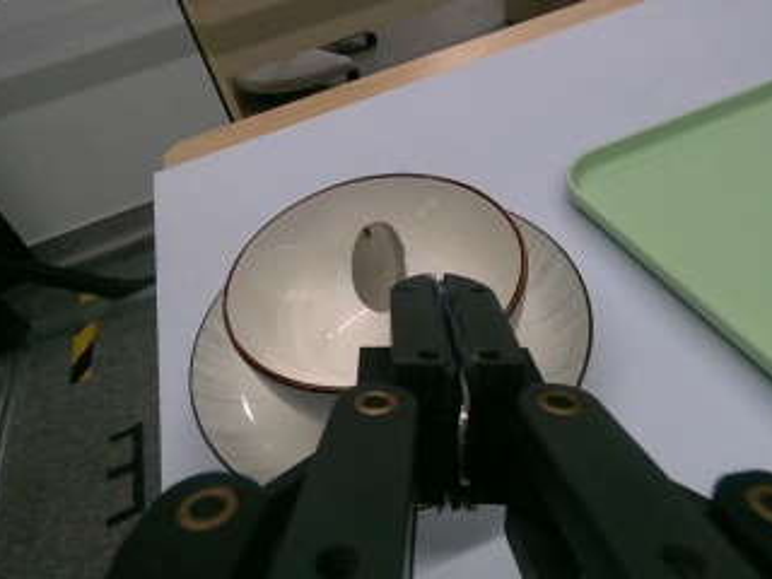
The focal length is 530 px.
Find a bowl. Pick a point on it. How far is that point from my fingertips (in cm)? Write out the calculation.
Where the fingertips would meet: at (429, 324), depth ≈ 11.4 cm
Bowl: at (307, 256), depth ≈ 23.6 cm
Forward = object depth - fingertip depth = 23.6 - 11.4 = 12.2 cm
Right of the fingertips ≈ -4.4 cm
Down from the fingertips ≈ -2.2 cm
Distance = sqrt(forward^2 + right^2 + down^2) = sqrt(12.2^2 + (-4.4)^2 + (-2.2)^2) = 13.2 cm
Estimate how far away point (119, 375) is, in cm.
112.8
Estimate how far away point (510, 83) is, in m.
0.429
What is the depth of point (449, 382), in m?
0.083
